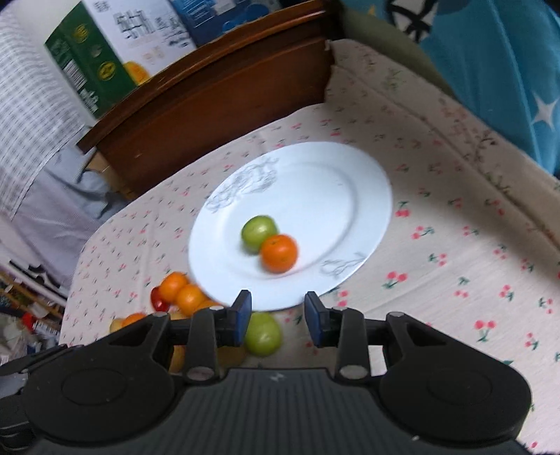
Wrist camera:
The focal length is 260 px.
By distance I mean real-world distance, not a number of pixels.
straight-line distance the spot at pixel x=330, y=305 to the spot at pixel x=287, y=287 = 35 millimeters
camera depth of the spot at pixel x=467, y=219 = 168 millimeters
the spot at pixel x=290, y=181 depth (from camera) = 279 millimeters
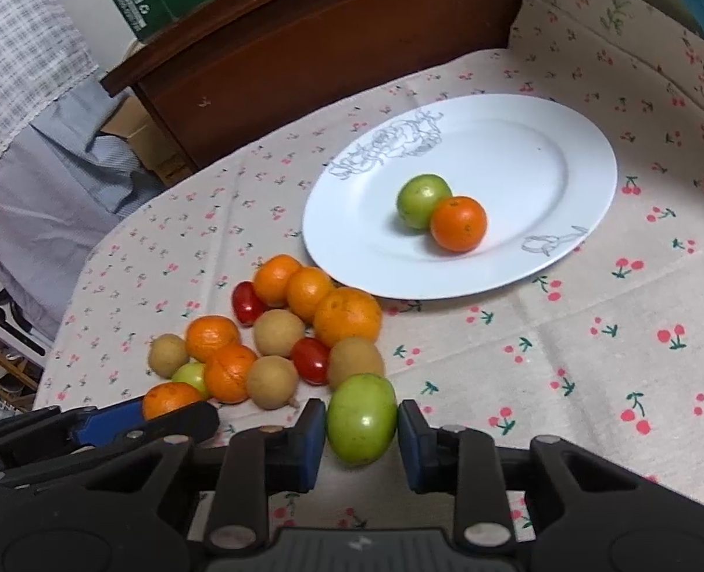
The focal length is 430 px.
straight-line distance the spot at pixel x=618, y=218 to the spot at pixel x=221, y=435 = 247 millimeters
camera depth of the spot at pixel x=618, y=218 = 204 millimeters
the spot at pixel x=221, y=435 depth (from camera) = 215 millimeters
